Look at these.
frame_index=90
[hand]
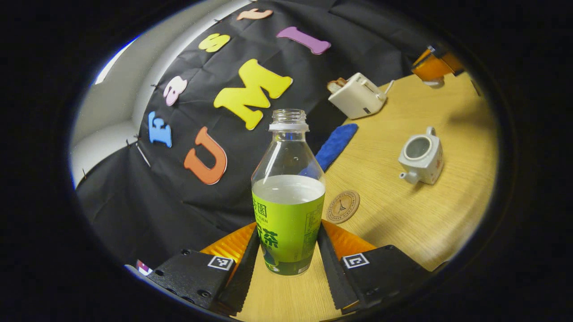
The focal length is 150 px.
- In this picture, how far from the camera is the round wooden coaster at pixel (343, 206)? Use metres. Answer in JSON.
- {"result_m": 0.271}
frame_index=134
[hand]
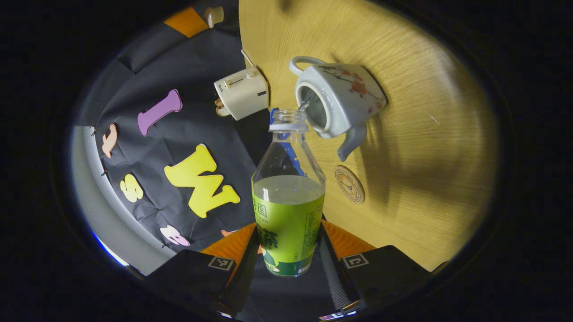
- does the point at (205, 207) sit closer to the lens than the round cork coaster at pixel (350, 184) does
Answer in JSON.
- {"result": false}
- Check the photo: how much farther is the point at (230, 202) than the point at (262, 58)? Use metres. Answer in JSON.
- {"result_m": 0.358}
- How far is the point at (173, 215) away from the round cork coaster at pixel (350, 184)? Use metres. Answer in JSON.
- {"result_m": 0.916}
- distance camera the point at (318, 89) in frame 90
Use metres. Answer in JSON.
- {"result_m": 0.573}
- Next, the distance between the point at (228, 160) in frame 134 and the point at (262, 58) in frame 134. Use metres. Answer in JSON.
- {"result_m": 0.479}
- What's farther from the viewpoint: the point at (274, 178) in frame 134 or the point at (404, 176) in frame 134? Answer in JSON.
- {"result": "point at (404, 176) in frame 134"}
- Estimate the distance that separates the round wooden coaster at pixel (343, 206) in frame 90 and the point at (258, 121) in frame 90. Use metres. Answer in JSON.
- {"result_m": 0.538}
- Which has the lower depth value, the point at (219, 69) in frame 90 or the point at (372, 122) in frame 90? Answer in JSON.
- {"result": "point at (372, 122) in frame 90"}
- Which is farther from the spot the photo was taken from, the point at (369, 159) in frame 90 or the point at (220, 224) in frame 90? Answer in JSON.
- {"result": "point at (220, 224) in frame 90"}
